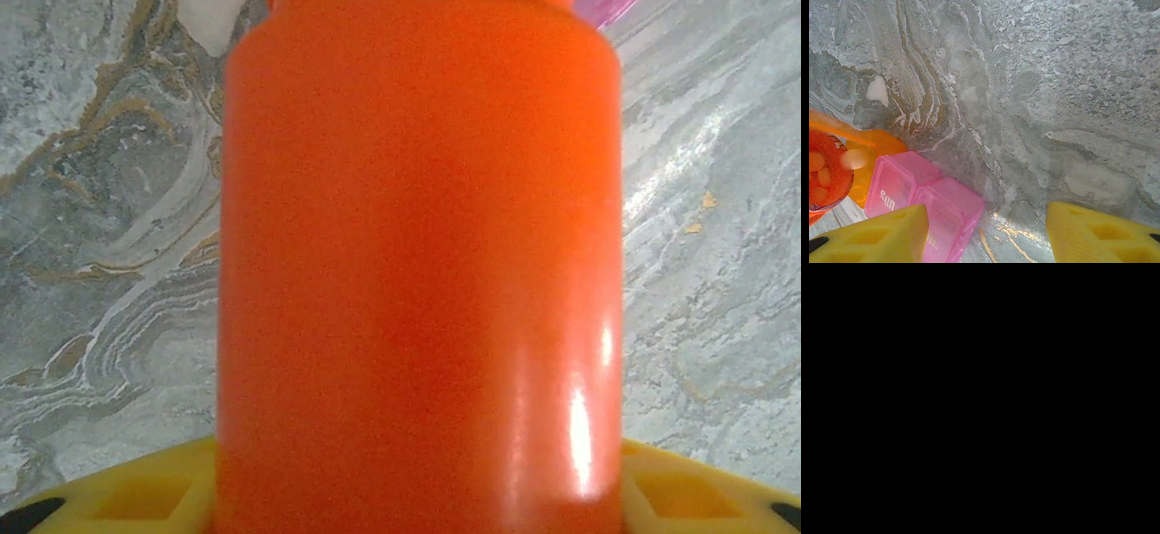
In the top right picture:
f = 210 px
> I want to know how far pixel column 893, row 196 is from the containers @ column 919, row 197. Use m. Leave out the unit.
0.016
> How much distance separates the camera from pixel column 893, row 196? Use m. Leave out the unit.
0.105
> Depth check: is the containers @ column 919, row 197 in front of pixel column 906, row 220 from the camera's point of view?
Nope.
